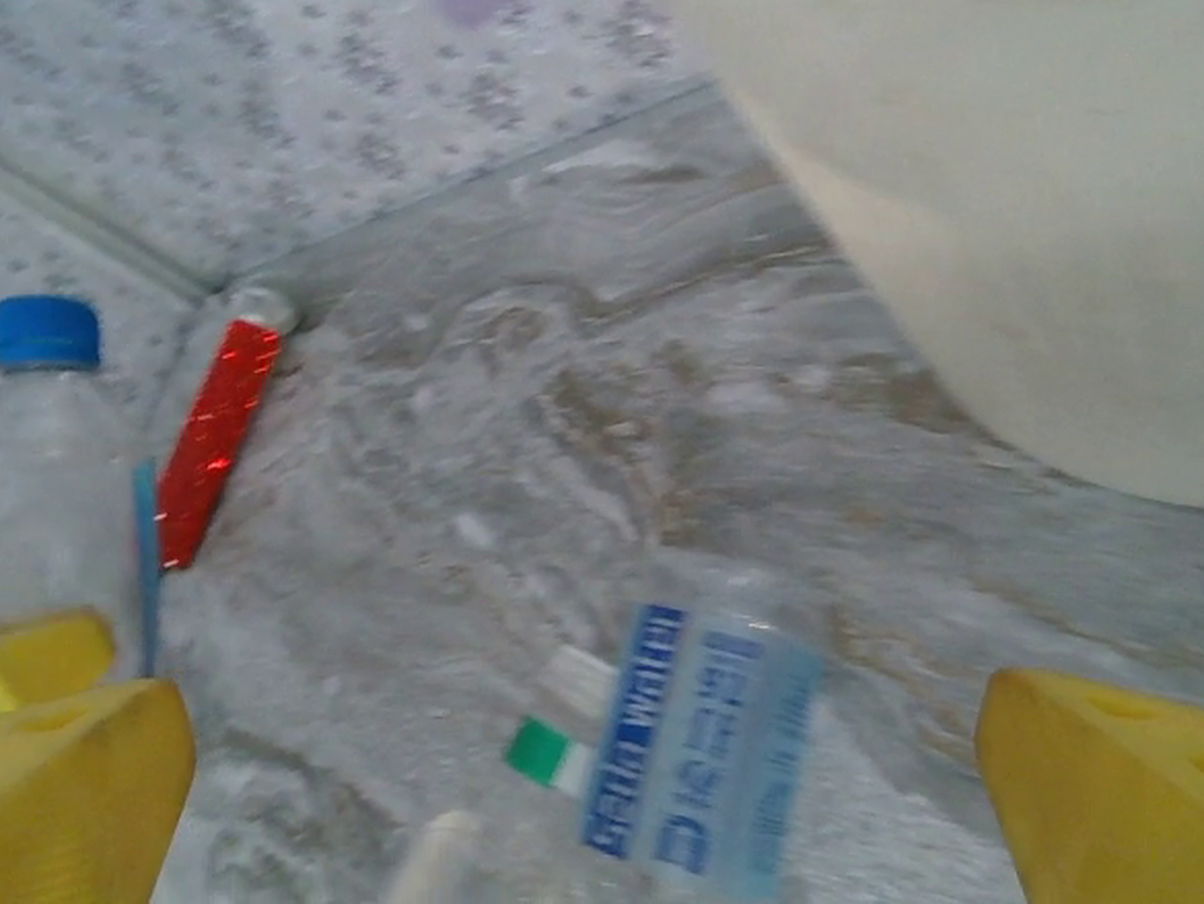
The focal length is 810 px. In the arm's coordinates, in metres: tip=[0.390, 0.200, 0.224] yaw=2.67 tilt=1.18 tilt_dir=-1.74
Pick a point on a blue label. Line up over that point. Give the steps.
Blue label: at (709, 750)
Where the gripper would land: (1002, 877)
Error right in the image ≈ -0.058 m
Error up in the image ≈ 0.032 m
Image right, in the arm's axes = (cos(yaw), sin(yaw)) = (cos(2.67), sin(2.67)) = (-0.891, 0.454)
Image up, in the arm's axes = (-sin(yaw), cos(yaw)) = (-0.454, -0.891)
Move = error right × image right + error up × image up = -0.058 × (-0.891, 0.454) + 0.032 × (-0.454, -0.891) = (0.037, -0.055) m
Goal = tip + move = (0.390, 0.200) + (0.037, -0.055) = (0.427, 0.145) m
Distance to move = √(0.037² + (-0.055)²) = 0.066 m
Already lined up (within 0.02 m)? 0.066 ≥ 0.02, so no
